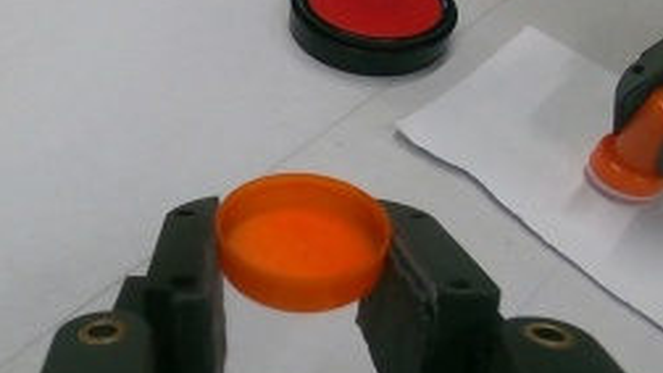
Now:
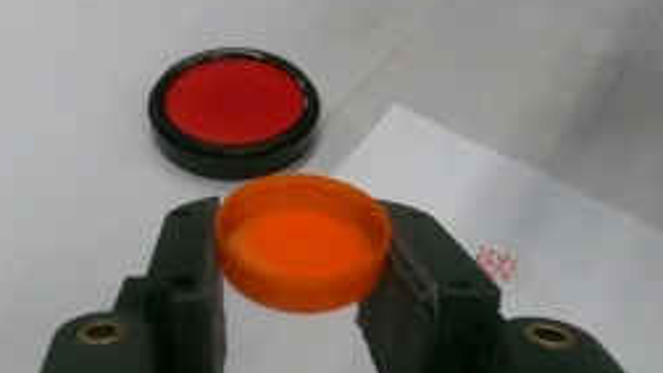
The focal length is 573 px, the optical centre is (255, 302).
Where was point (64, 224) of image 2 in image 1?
[203, 91]
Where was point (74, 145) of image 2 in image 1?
[213, 25]
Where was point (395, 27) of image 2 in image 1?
out of view
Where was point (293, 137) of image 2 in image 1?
[431, 36]
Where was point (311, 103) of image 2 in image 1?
[450, 8]
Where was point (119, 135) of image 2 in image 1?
[256, 21]
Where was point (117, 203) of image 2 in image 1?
[253, 79]
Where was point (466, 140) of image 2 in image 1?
[597, 64]
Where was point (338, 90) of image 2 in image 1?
[469, 7]
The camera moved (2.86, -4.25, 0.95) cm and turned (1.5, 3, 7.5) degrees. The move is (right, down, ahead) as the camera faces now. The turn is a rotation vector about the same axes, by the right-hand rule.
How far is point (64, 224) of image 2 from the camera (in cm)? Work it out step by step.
In image 1: (203, 91)
Lens distortion: small
Without the rotation = (203, 91) rotated by (-1.5, -3, -7.5) degrees = (147, 117)
Parallax in y = 117 − 224 = -107 px
Pixels from centre = 117 − 302 = -185 px
Depth = (focal length × move down − pixels from centre × move ahead) ÷ parallax = (573 × (-4.25) − (-185) × 0.95) ÷ (-107) = (-2435.25 − (-175.75)) ÷ (-107) = -2259.5 ÷ (-107) = 21.1 cm
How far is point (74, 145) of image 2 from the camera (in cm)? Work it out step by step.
In image 1: (213, 25)
Lens distortion: small
Without the rotation = (213, 25) rotated by (-1.5, -3, -7.5) degrees = (149, 51)
Parallax in y = 51 − 145 = -94 px
Pixels from centre = 51 − 302 = -251 px
Depth = (focal length × move down − pixels from centre × move ahead) ÷ parallax = (573 × (-4.25) − (-251) × 0.95) ÷ (-94) = (-2435.25 − (-238.45)) ÷ (-94) = -2196.8 ÷ (-94) = 23.4 cm
